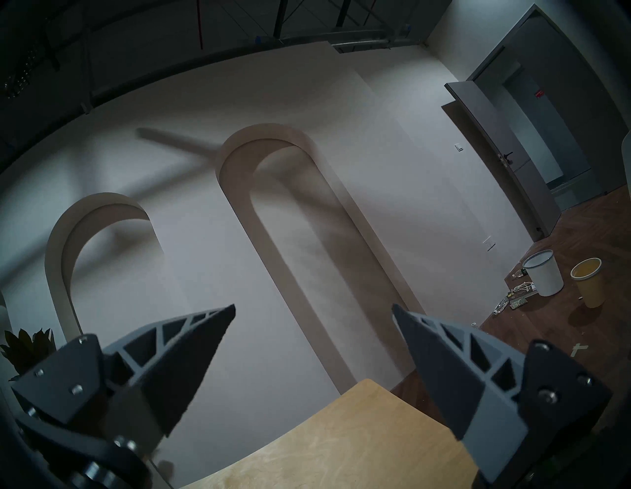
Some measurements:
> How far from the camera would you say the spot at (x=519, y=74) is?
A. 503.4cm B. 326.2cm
B
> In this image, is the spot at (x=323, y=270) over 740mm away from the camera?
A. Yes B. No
A
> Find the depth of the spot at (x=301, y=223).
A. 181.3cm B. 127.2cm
A
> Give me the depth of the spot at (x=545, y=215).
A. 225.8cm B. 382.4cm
A
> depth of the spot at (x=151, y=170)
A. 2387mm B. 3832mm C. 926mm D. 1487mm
D
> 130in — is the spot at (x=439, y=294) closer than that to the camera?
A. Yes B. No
A
